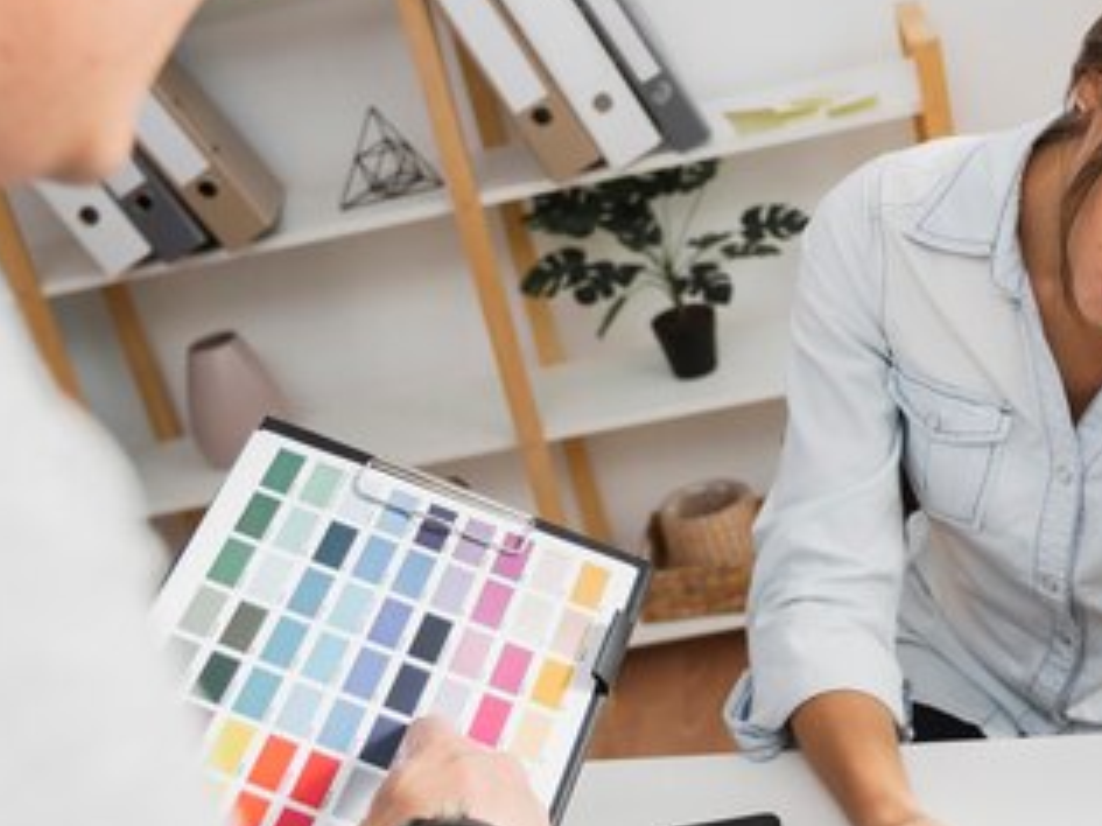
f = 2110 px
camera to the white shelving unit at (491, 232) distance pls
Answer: The white shelving unit at (491, 232) sits about 273.2cm away.
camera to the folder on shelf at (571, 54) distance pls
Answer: The folder on shelf at (571, 54) sits about 244.8cm away.
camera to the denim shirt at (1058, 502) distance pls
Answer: The denim shirt at (1058, 502) sits about 166.9cm away.
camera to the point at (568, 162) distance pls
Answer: The point at (568, 162) sits about 249.5cm away.
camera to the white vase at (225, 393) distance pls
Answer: The white vase at (225, 393) sits about 271.1cm away.
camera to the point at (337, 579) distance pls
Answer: The point at (337, 579) sits about 138.6cm away.
